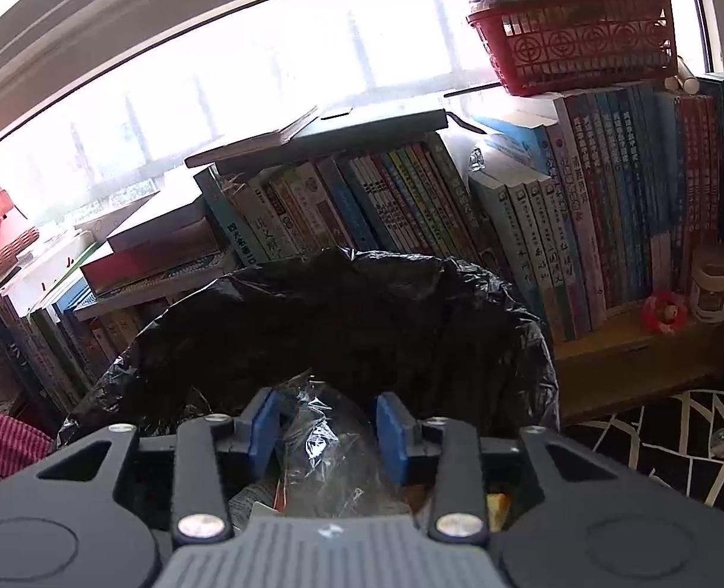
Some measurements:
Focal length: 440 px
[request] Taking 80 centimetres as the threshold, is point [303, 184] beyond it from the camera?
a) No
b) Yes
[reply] a
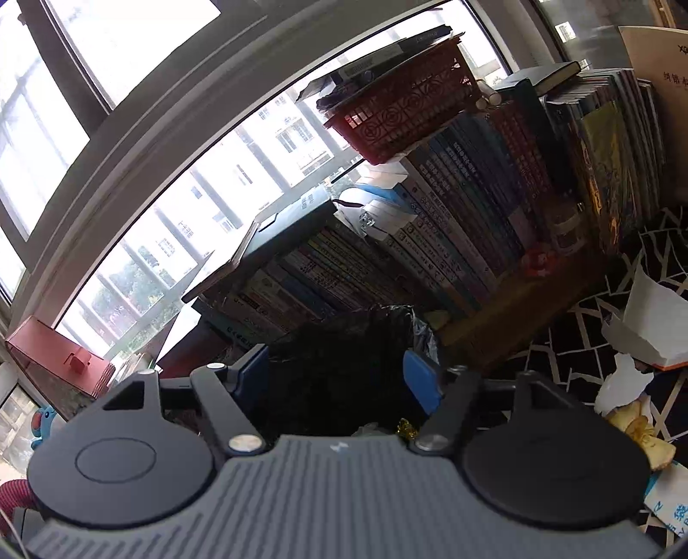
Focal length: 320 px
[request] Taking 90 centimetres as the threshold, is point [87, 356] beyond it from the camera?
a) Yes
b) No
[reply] b
